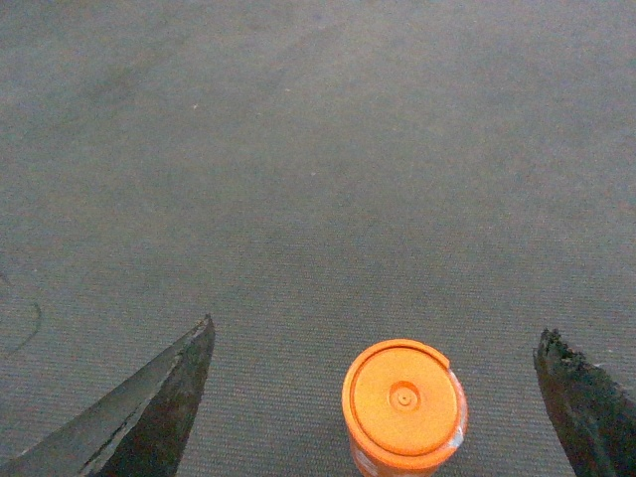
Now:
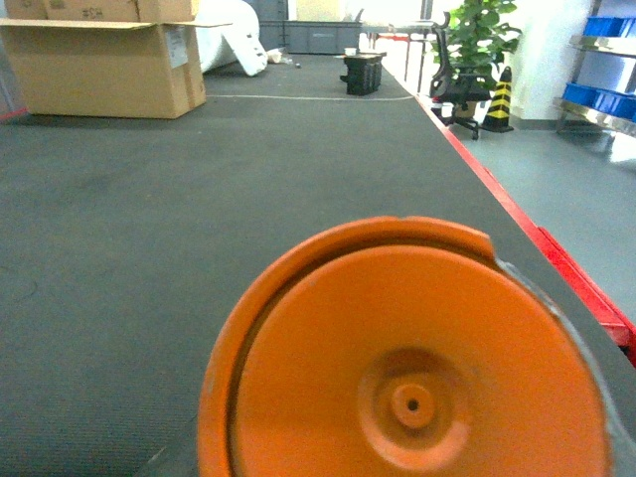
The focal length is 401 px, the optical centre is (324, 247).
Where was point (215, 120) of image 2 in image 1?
out of view
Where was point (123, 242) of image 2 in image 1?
[167, 212]
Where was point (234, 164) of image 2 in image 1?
[315, 37]
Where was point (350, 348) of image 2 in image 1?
moved
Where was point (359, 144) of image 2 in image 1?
out of view
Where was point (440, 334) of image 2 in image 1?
moved
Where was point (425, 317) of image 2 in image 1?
moved
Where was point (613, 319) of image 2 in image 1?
out of view
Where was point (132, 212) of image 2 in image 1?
[174, 142]
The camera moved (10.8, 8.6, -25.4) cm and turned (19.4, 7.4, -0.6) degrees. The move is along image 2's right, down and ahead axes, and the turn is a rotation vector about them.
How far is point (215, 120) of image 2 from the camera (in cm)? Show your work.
Match in image 1: out of view, so can't triangulate
Depth ≈ 117.4 cm
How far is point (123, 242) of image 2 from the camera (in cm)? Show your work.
Match in image 1: (167, 212)
Lens distortion: small
Corrected for the turn = (167, 212) rotated by (-19.4, -7.4, 0.6) degrees = (97, 350)
Disparity in y = 350 - 242 = 108 px
Pixels from centre = 350 - 247 = 103 px
Depth = (focal length · move down - pixels from centre · move ahead) / disparity = (401 · 8.6 - 103 · (-25.4)) / 108 = (3448.6 - (-2616.2)) / 108 = 6064.8 / 108 = 56.2 cm
